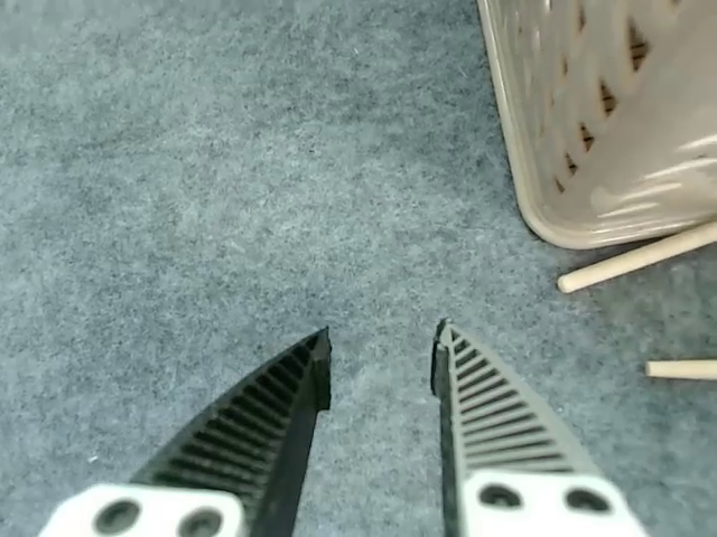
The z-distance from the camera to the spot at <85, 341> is 18.8 cm.
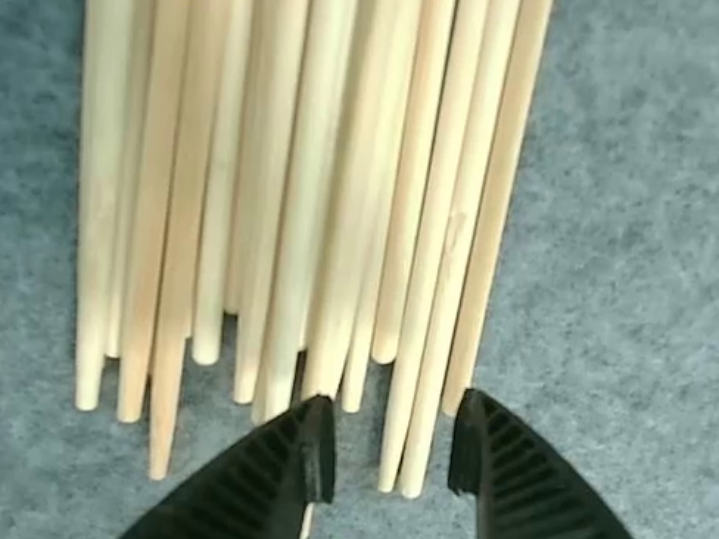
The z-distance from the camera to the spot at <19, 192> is 12.8 cm.
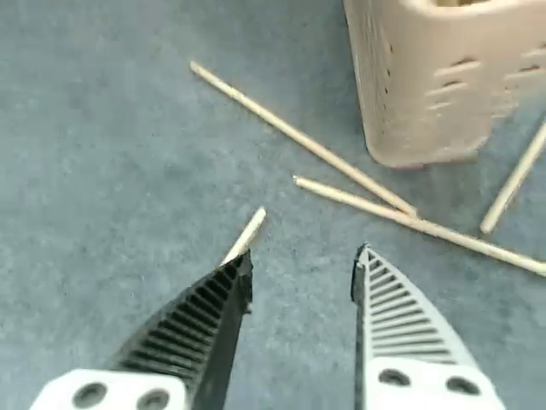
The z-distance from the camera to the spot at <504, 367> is 21.5 cm.
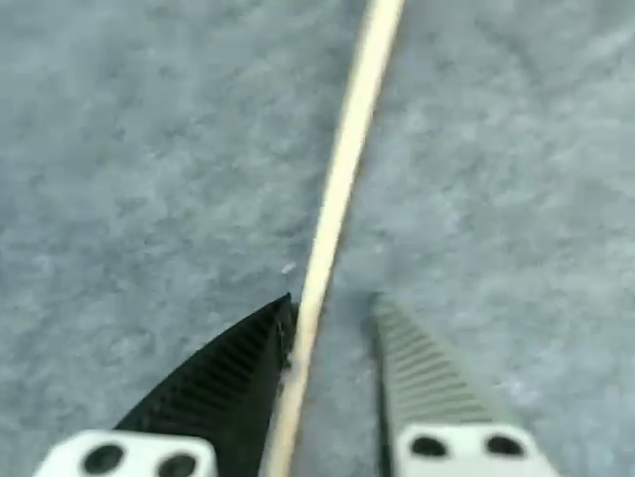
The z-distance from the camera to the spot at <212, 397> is 9.1 cm.
